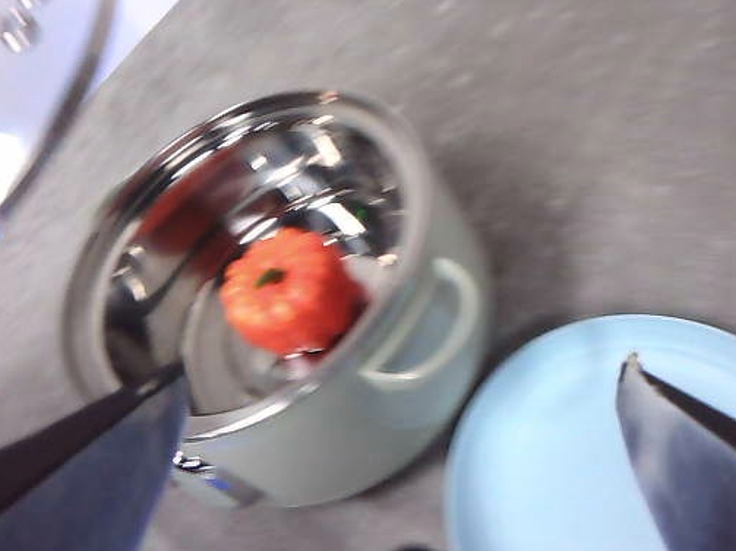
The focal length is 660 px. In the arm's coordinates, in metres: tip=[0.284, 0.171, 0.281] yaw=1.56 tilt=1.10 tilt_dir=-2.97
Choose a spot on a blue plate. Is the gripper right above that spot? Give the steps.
Blue plate: at (549, 521)
Going straight down, the gripper lands: below the picture
Gap right in the picture: about -0.004 m
Gap up in the picture: about 0.053 m
Picture right, in the arm's axes = (cos(yaw), sin(yaw)) = (cos(1.56), sin(1.56)) = (0.011, 1.000)
Picture up, in the arm's axes = (-sin(yaw), cos(yaw)) = (-1.000, 0.011)
Move = gap right * picture right + gap up * picture up = -0.004 * (0.011, 1.000) + 0.053 * (-1.000, 0.011) = (-0.053, -0.003) m
Goal = tip + move = (0.284, 0.171) + (-0.053, -0.003) = (0.231, 0.168) m
Distance to move = sqrt((-0.053)^2 + (-0.003)^2) = 0.053 m
Lined up (within 0.02 m)? 0.053 >= 0.02, so no
